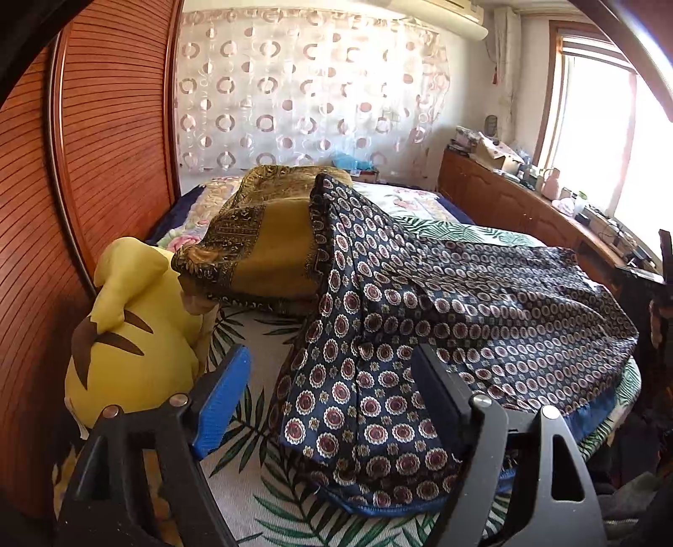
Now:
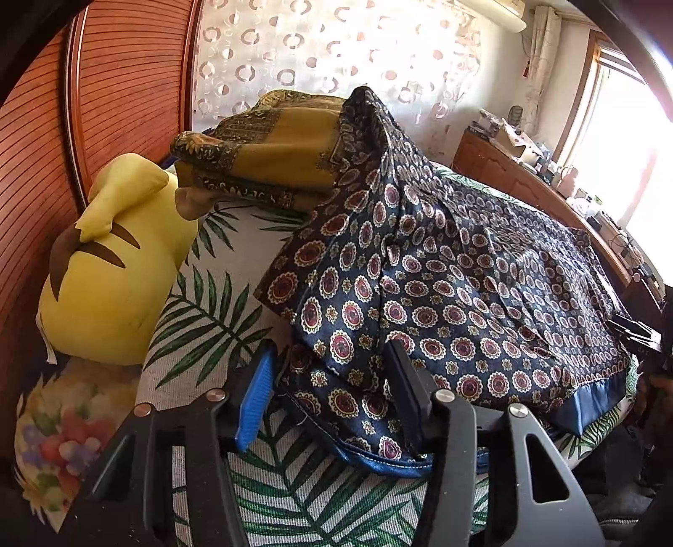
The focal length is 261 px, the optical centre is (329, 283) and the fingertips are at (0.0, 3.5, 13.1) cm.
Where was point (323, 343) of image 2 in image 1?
[310, 447]
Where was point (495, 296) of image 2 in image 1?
[461, 366]
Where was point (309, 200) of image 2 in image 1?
[301, 306]
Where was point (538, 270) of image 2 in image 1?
[516, 316]
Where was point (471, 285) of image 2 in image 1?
[441, 358]
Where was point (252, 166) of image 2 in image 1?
[248, 283]
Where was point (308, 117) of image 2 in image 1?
[288, 212]
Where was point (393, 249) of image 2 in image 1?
[365, 346]
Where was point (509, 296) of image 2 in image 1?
[479, 358]
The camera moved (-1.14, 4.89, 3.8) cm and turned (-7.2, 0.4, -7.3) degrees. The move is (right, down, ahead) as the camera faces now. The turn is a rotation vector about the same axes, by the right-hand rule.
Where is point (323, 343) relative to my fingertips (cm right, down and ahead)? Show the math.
Match in image 1: (310, 447)
Lens distortion: too large to triangulate
Depth: about 11.0 cm
Right of the camera = (x - centre x) * depth / focal length = (323 - 329) * 11.0 / 261 = -0.3 cm
Down from the camera = (y - centre y) * depth / focal length = (343 - 283) * 11.0 / 261 = 2.5 cm
From the fingertips = (right, down, depth) - fingertips = (-0.3, 2.5, 11.0) - (0.0, 3.5, 13.1) = (-0.3, -1.0, -2.1) cm
Would closing now pinch that exact spot? maybe
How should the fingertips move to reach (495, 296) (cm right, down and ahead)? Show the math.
Match in image 1: (461, 366)
Lens distortion: too large to triangulate
Depth: about 17.0 cm
Right of the camera: about 12.6 cm
Down from the camera: about 1.0 cm
From the fingertips = (right, down, depth) - fingertips = (12.6, 1.0, 17.0) - (0.0, 3.5, 13.1) = (12.6, -2.5, 3.9) cm
Would closing now pinch that exact spot? no
